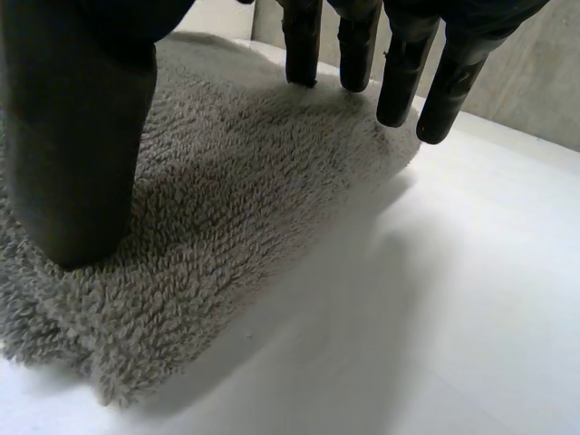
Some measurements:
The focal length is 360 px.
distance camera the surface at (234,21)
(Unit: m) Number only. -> 0.796
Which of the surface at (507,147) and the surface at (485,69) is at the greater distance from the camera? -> surface at (485,69)
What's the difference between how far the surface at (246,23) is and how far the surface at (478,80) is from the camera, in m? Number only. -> 0.254
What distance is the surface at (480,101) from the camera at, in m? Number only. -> 0.570
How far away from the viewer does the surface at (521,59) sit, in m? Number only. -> 0.519
